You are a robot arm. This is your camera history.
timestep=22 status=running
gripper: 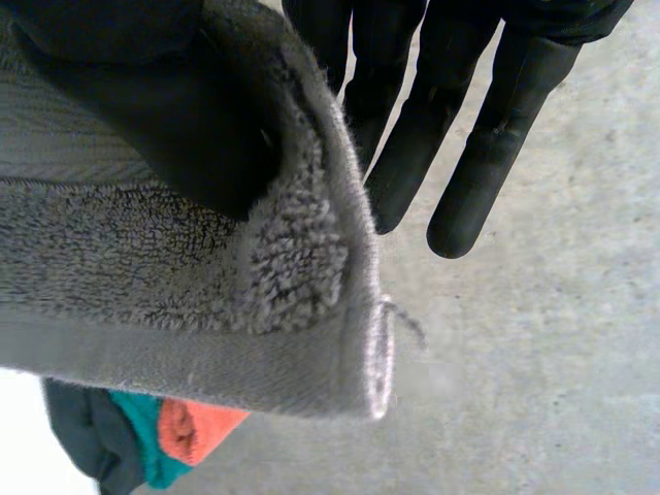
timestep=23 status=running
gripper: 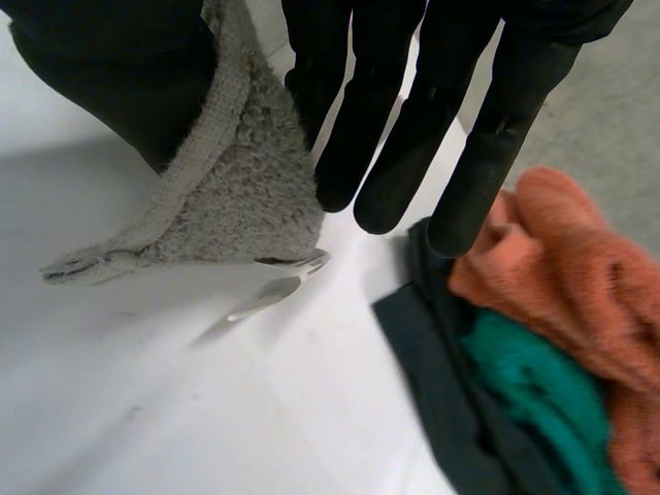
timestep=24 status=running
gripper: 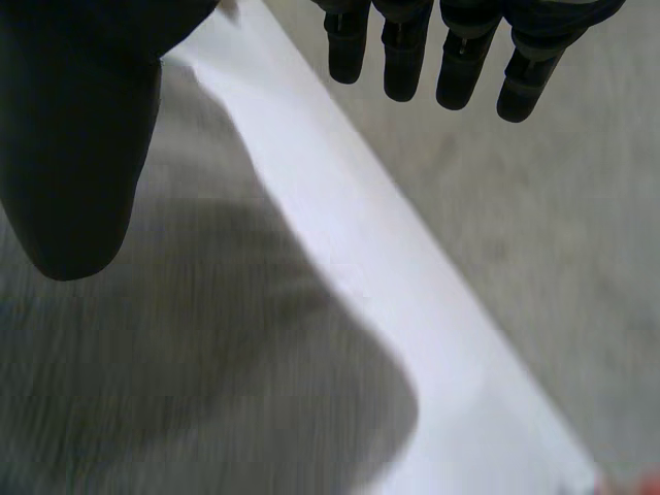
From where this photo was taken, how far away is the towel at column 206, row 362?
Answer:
Approximately 20.1cm
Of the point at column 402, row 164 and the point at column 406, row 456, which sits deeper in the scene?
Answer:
The point at column 402, row 164
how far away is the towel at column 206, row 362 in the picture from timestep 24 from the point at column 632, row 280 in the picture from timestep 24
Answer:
Approximately 57.6cm
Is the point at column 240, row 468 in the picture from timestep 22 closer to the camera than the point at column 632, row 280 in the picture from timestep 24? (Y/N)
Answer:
N
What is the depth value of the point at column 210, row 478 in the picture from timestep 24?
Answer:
Approximately 17.0cm
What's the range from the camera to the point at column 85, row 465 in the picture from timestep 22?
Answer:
Approximately 39.7cm
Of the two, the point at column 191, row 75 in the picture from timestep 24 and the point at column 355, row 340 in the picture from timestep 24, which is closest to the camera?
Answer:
The point at column 355, row 340 in the picture from timestep 24
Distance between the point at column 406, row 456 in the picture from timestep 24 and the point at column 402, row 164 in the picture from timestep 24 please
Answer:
Approximately 51.4cm
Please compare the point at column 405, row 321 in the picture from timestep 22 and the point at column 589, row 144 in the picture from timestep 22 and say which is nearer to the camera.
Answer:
The point at column 589, row 144 in the picture from timestep 22
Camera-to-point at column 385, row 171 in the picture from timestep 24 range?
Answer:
Approximately 71.2cm
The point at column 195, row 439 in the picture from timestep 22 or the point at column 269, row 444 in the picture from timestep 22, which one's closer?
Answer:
The point at column 195, row 439 in the picture from timestep 22
